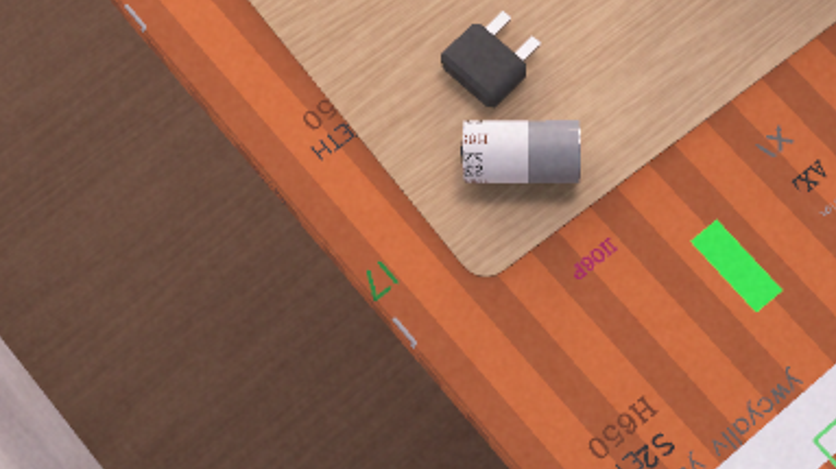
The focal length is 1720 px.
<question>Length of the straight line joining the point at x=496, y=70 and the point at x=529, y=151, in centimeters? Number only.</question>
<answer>6</answer>
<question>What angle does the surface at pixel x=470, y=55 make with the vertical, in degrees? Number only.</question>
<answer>89</answer>
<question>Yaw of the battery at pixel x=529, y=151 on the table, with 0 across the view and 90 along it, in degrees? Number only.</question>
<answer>1</answer>
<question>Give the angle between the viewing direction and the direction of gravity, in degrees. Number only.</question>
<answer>19</answer>
